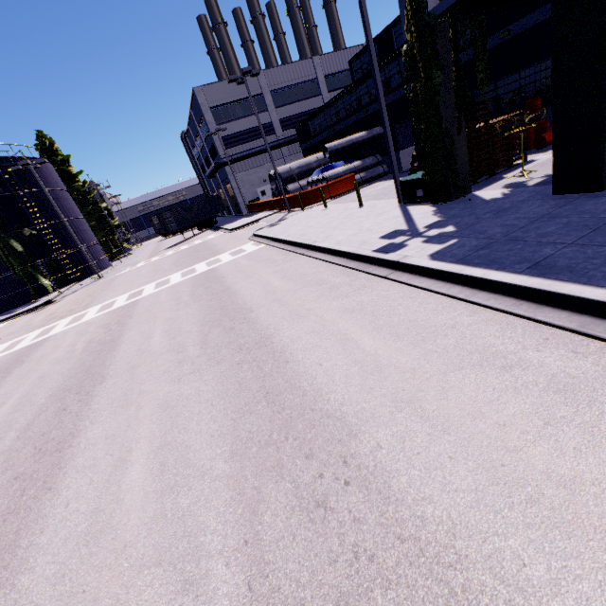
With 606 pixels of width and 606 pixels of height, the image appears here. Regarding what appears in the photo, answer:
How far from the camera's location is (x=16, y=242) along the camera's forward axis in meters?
26.3

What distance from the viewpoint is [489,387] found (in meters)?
3.36

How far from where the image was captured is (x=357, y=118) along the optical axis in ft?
88.5

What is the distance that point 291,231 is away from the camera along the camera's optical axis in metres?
15.5

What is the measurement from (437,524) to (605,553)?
989mm

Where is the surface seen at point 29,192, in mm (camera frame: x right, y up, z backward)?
(-25596, 10336, -28391)

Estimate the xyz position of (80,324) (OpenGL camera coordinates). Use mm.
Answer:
(-9832, -939, -13359)

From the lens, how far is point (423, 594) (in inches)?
80.5

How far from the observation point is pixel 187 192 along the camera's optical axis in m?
79.4

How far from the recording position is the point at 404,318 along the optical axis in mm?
5184

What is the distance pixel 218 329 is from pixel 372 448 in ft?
17.2

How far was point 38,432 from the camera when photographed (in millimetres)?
5812

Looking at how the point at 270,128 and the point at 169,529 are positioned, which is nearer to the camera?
the point at 169,529

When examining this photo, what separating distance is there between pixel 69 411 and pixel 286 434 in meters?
5.19

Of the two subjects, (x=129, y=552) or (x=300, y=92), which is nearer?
(x=129, y=552)

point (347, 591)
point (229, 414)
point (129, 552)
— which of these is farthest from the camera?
point (229, 414)

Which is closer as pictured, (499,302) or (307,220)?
(499,302)

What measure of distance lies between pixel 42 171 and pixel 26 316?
1780cm

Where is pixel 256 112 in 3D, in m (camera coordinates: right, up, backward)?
(-3.48, 14.17, -22.50)

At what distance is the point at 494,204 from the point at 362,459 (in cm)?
825

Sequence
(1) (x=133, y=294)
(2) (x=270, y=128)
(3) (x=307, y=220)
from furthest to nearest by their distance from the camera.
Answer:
(2) (x=270, y=128) → (3) (x=307, y=220) → (1) (x=133, y=294)

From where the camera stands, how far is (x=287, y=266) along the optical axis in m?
10.7

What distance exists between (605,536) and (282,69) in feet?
158
